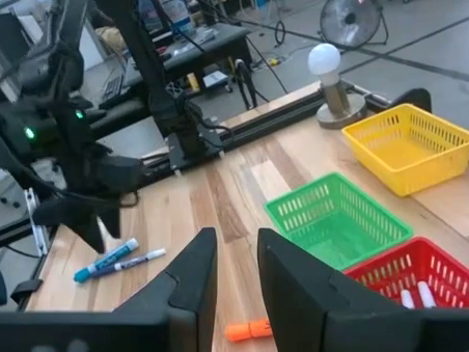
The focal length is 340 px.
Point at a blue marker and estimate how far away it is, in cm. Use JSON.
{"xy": [121, 251], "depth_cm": 57.9}
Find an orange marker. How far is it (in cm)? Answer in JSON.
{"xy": [255, 329], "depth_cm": 36.5}
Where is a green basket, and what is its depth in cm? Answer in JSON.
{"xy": [326, 215], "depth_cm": 47.4}
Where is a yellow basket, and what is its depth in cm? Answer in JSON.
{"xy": [414, 149], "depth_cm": 52.0}
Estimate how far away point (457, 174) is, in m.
0.441
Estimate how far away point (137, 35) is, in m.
0.612
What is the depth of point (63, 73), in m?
0.427
